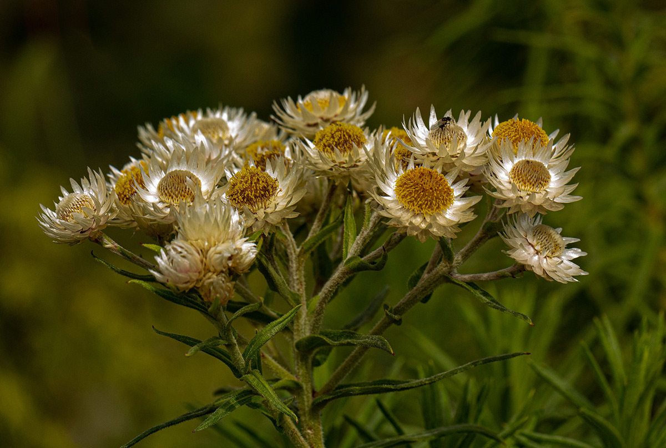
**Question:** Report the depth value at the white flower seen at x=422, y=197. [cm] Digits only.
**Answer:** 18.1

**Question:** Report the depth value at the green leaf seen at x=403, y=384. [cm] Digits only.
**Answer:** 18.2

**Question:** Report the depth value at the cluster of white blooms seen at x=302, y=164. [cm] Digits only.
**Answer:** 20.1

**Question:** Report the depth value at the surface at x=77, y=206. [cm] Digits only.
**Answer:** 19.5

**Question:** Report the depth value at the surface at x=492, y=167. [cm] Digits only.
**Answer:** 18.5

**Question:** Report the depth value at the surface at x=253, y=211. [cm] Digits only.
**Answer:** 18.8

